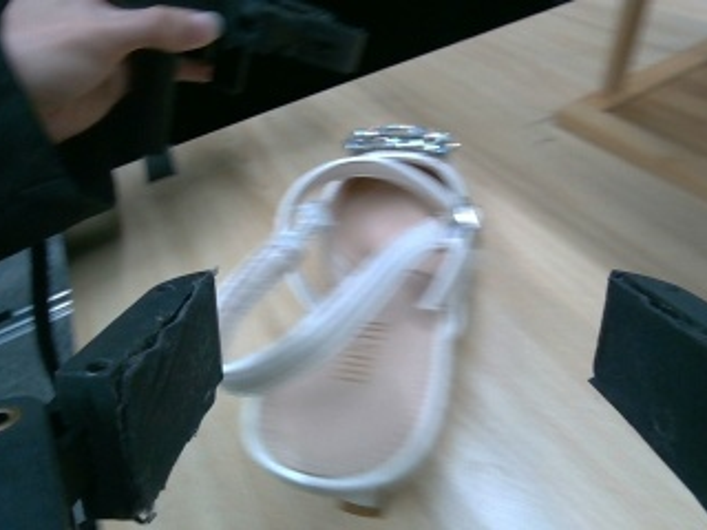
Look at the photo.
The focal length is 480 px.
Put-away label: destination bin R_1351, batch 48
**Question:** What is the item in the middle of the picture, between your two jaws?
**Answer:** It is a white strappy sandal with a pale insole.

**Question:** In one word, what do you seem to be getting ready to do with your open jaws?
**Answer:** Grasping

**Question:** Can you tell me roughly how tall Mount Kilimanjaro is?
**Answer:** Mount Kilimanjaro rises about 5,895 metres above sea level.

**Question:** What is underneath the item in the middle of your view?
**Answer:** A light wood-grain surface

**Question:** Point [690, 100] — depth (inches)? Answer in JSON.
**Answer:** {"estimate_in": 11.9}

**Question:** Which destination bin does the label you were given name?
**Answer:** Bin R_1351

